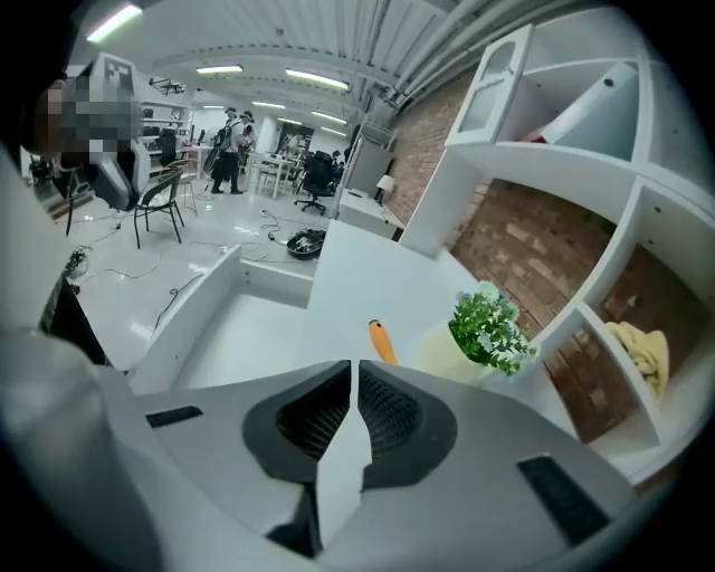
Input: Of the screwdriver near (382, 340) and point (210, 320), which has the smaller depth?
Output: Going with the screwdriver near (382, 340).
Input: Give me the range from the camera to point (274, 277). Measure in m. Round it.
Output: Close to 0.43 m.
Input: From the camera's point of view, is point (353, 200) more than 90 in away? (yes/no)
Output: no
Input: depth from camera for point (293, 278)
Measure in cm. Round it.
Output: 44 cm or so.
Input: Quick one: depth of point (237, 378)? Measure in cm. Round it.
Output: Point (237, 378) sits about 26 cm away.
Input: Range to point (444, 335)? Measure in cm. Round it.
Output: Close to 27 cm.
